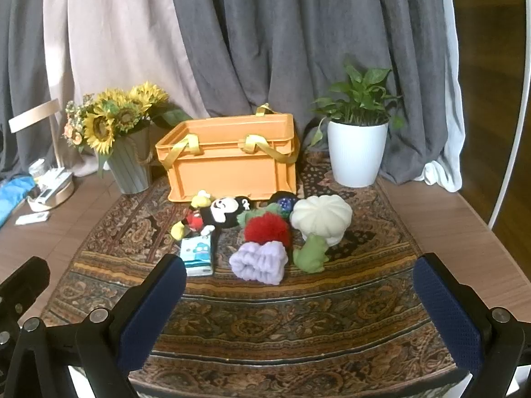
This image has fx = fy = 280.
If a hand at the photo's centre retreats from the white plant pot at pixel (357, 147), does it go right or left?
Left.
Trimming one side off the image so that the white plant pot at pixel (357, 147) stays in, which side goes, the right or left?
Left.
